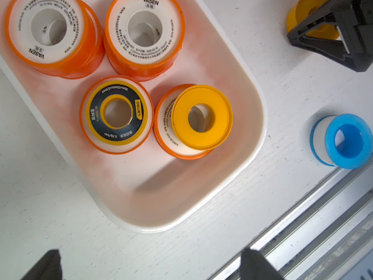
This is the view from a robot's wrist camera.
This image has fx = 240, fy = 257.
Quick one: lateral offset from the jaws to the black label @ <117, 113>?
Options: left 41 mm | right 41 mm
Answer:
left 41 mm
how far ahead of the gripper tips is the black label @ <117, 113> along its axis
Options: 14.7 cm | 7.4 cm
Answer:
14.7 cm
